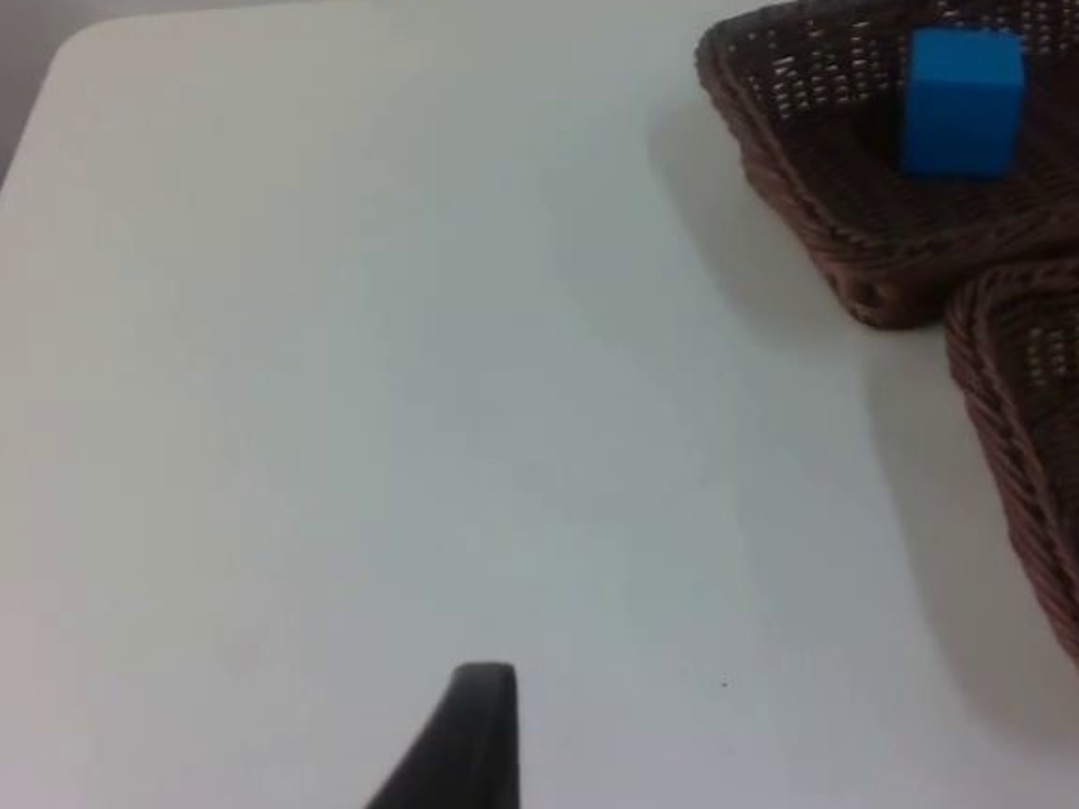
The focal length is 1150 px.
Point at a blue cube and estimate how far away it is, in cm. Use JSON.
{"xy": [966, 72], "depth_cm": 53.1}
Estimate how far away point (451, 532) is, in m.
0.47
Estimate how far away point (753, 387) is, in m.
0.51
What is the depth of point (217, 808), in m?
0.41
